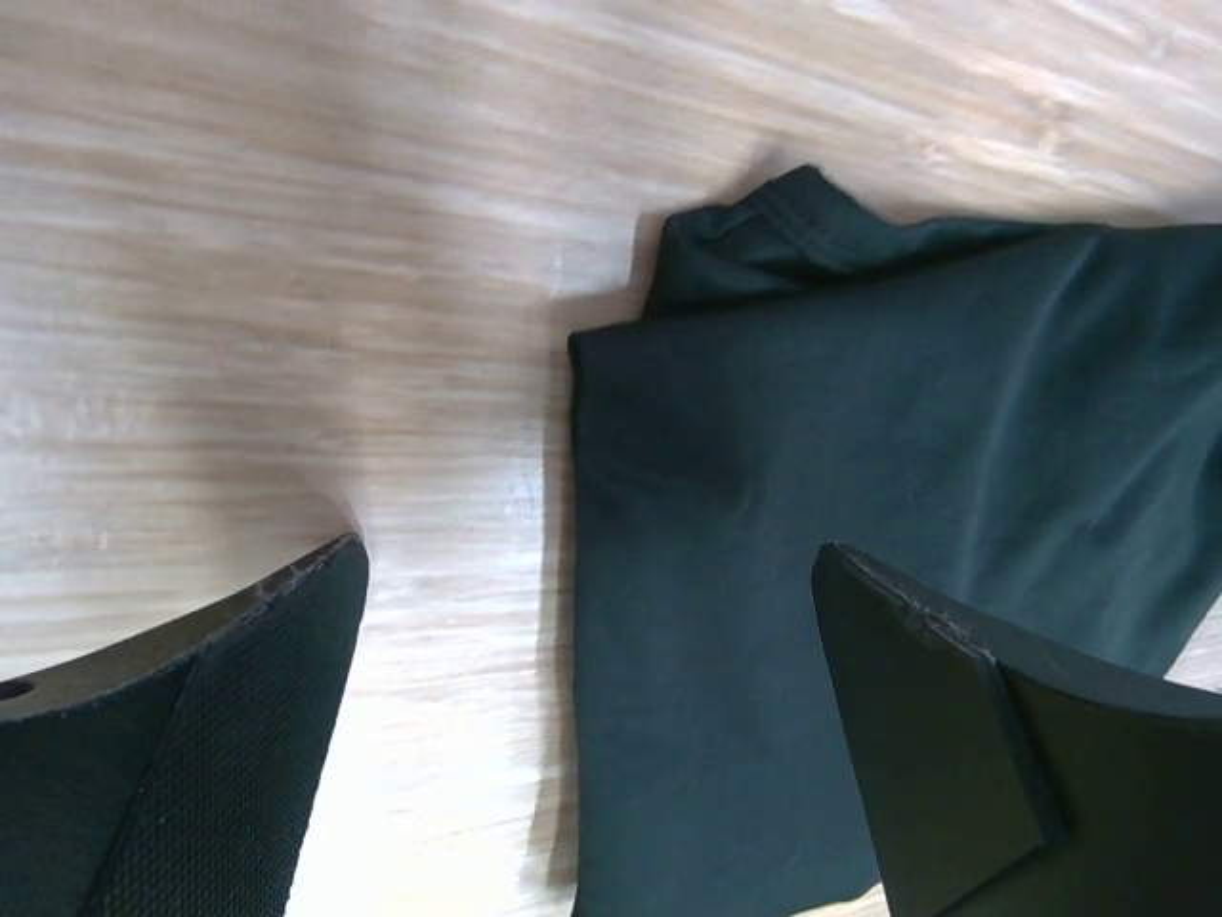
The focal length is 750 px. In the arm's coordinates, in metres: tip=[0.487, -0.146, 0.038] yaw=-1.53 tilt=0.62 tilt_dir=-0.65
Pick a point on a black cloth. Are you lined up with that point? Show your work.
Black cloth: pixel (978, 402)
Spot straight below the gripper: (557, 509)
Gap right in the image ≈ 0.109 m
Gap up in the image ≈ 0.015 m
Image right, in the arm's axes = (cos(yaw), sin(yaw)) = (cos(-1.53), sin(-1.53)) = (0.041, -0.999)
Image up, in the arm's axes = (-sin(yaw), cos(yaw)) = (0.999, 0.041)
Move = gap right · image right + gap up · image up = 0.109 · (0.041, -0.999) + 0.015 · (0.999, 0.041) = (0.019, -0.108) m
Target = tip + move = (0.487, -0.146) + (0.019, -0.108) = (0.506, -0.254) m
Distance to move = √(0.019² + (-0.108)²) = 0.110 m
Lined up (within 0.02 m)? 0.110 ≥ 0.02, so no
